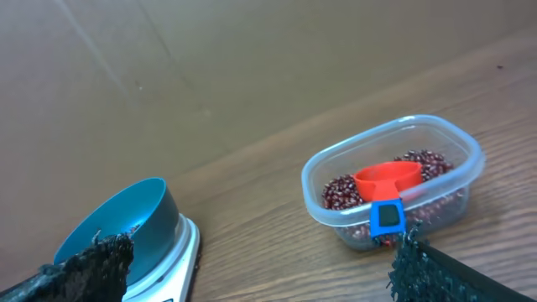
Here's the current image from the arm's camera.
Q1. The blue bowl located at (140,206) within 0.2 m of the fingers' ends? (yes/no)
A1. no

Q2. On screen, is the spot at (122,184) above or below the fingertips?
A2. above

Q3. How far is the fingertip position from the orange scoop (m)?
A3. 0.190 m

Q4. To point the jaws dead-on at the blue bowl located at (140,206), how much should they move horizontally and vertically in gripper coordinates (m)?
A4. left: 0.209 m, down: 0.199 m

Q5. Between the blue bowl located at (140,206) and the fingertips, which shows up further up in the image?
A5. the blue bowl located at (140,206)

